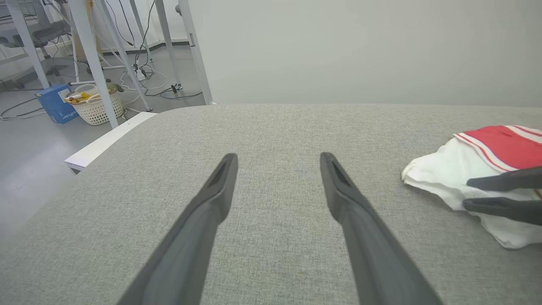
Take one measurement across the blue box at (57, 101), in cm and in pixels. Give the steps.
Real size: about 21.4 cm
Opposite edges: (50, 86), (68, 121)
Size in pixels = sqrt((68 - 50)^2 + (121 - 86)^2) = 39 px
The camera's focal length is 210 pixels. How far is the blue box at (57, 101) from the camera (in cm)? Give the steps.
Depth = focal length * real size / size in pixels = 210 * 21.4 / 39 = 115.2 cm
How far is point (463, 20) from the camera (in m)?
0.438
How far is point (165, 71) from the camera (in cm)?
188.5
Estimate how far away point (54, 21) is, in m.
1.650
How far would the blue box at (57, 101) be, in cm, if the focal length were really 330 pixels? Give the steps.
Depth = focal length * real size / size in pixels = 330 * 21.4 / 39 = 181.1 cm
